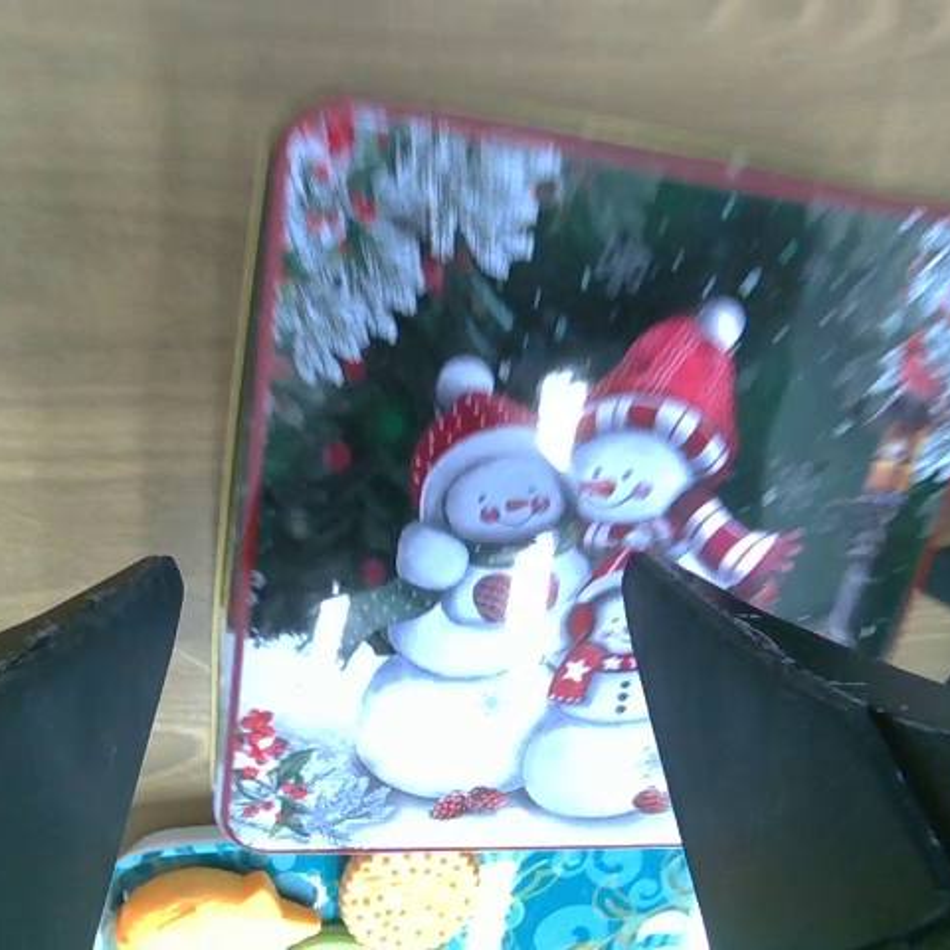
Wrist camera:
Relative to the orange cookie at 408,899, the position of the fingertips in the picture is higher.
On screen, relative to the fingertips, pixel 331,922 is lower.
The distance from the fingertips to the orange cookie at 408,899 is 164 millimeters.
